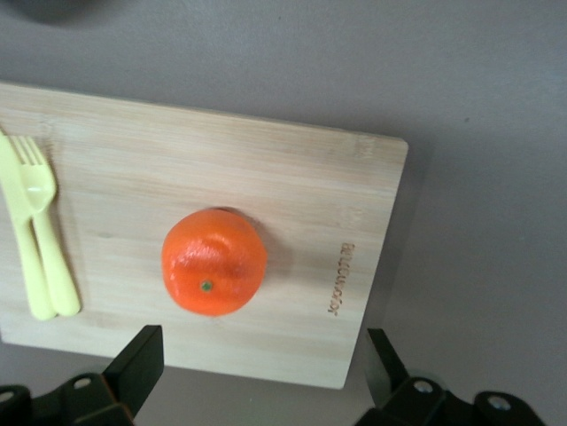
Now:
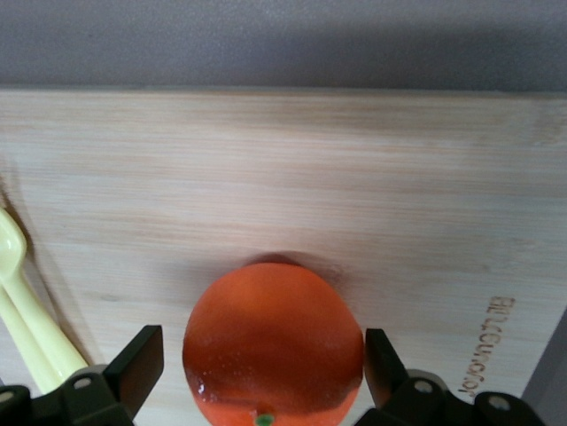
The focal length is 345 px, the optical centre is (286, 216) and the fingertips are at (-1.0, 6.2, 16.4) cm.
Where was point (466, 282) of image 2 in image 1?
[328, 233]
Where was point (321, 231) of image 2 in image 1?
[248, 195]
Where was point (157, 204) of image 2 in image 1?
[152, 171]
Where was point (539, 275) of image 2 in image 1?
[366, 230]
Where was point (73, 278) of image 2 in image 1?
[82, 219]
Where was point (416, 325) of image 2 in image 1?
[302, 261]
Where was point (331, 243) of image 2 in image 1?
[254, 203]
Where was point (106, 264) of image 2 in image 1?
[109, 209]
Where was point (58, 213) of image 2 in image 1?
[83, 171]
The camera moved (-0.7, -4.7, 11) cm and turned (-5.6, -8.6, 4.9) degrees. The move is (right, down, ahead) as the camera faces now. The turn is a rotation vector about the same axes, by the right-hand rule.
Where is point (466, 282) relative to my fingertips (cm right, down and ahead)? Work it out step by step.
In image 1: (328, 233)
Lens distortion: small
With the camera's turn undone = (328, 233) rotated by (5.6, 8.6, -4.9) degrees = (382, 193)
Parallax in y = 193 - 282 = -89 px
Pixels from centre = 193 - 216 = -23 px
Depth = (focal length · move down - pixels from centre · move ahead) / parallax = (345 · (-4.7) - (-23) · 11) / (-89) = (-1621.5 - (-253)) / (-89) = -1368.5 / (-89) = 15.4 cm
Right of the camera = (x - centre x) · depth / focal length = (466 - 286) · 15.4 / 345 = 8.0 cm
Down from the camera = (y - centre y) · depth / focal length = (282 - 216) · 15.4 / 345 = 2.9 cm
Offset = (right, down, depth) - fingertips = (8.0, 2.9, 15.4) - (-1.0, 6.2, 16.4) = (9.0, -3.3, -1.0) cm
Would the fingertips close on that exact spot? no
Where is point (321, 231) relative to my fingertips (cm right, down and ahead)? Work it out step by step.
In image 1: (248, 195)
Lens distortion: small
With the camera's turn undone = (248, 195) rotated by (5.6, 8.6, -4.9) degrees = (297, 162)
Parallax in y = 162 - 231 = -69 px
Pixels from centre = 162 - 216 = -54 px
Depth = (focal length · move down - pixels from centre · move ahead) / parallax = (345 · (-4.7) - (-54) · 11) / (-69) = (-1621.5 - (-594)) / (-69) = -1027.5 / (-69) = 14.9 cm
Right of the camera = (x - centre x) · depth / focal length = (321 - 286) · 14.9 / 345 = 1.5 cm
Down from the camera = (y - centre y) · depth / focal length = (231 - 216) · 14.9 / 345 = 0.6 cm
Offset = (right, down, depth) - fingertips = (1.5, 0.6, 14.9) - (-1.0, 6.2, 16.4) = (2.5, -5.6, -1.5) cm
Would the fingertips close on that exact spot? no
